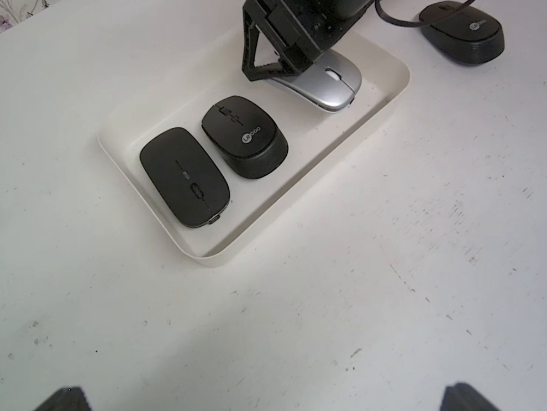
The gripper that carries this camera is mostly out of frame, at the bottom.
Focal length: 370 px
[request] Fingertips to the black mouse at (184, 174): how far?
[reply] 26.8cm
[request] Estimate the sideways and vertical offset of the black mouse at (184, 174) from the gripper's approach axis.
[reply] left by 7.5cm and down by 5.4cm
